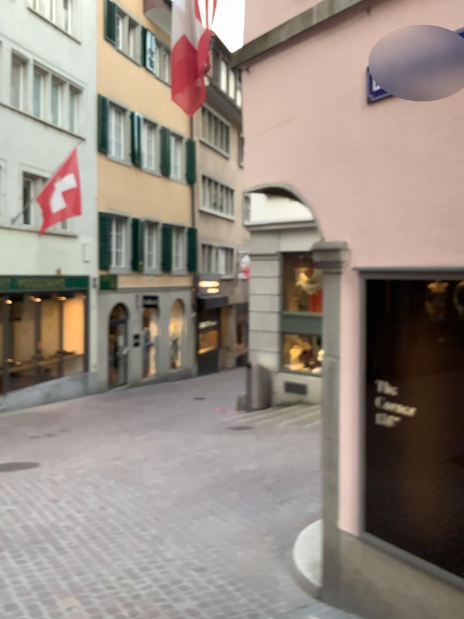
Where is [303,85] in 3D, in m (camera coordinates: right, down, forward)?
(0.47, -1.46, 3.99)

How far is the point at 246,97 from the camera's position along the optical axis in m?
4.63

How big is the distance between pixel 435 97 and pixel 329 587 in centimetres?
297

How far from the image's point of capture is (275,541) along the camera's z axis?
190 inches

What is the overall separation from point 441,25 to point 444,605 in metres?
2.93

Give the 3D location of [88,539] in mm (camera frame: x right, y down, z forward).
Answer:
(-1105, 1773, 4865)

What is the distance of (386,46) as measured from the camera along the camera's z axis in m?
3.37

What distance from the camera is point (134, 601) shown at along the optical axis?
391cm

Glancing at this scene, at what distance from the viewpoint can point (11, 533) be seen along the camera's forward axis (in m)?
4.97

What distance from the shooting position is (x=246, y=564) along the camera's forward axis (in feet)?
14.6

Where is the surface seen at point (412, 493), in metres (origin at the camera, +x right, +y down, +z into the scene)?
(0.97, 0.98, 3.31)

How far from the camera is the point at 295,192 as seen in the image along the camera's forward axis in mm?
4107

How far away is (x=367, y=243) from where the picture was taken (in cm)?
356

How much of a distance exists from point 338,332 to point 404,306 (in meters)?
0.54

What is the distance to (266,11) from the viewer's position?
14.2 feet

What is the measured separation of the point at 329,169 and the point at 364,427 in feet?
5.20

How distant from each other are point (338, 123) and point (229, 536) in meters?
3.24
